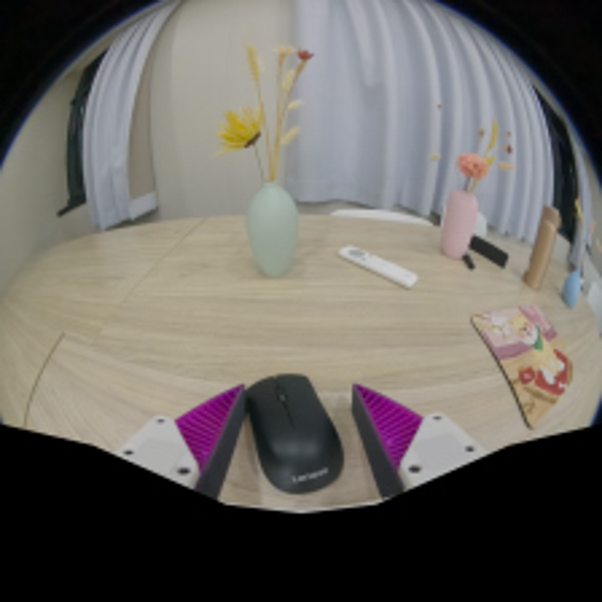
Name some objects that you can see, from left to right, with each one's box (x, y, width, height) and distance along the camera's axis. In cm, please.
1. yellow flower: [218, 108, 45, 48], 21.7 cm
2. light green vase: [247, 183, 51, 94], 28.0 cm
3. white remote control: [339, 247, 78, 41], 35.9 cm
4. pink vase: [441, 191, 37, 67], 37.9 cm
5. pink flower: [457, 153, 32, 27], 27.1 cm

